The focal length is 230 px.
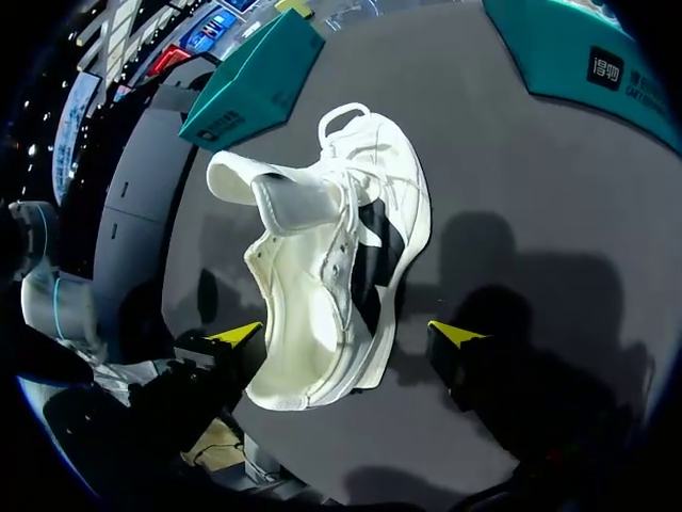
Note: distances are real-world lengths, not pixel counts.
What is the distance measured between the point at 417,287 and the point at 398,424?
150mm

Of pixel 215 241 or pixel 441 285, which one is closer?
pixel 441 285

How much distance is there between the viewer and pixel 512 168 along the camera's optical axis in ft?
0.56

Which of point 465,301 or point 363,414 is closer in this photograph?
point 465,301

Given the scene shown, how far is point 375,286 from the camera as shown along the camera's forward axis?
163mm

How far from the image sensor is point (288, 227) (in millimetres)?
102

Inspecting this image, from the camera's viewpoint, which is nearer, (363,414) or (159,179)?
(363,414)

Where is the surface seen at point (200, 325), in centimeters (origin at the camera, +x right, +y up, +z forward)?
(-33.9, -18.6, 42.4)

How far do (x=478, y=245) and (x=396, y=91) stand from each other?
23.6 cm

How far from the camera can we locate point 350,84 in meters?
0.31

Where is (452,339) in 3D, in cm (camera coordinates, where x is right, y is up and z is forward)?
(4.4, -3.9, 8.0)

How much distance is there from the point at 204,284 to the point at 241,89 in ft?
1.35

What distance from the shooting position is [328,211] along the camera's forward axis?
13.0 cm

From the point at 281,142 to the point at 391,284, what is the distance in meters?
0.33

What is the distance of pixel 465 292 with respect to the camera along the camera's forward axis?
17.9cm

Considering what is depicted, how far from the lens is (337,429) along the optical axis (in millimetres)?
210

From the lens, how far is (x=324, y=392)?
134mm

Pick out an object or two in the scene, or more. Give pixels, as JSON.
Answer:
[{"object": "shoe", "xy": [329, 288]}]
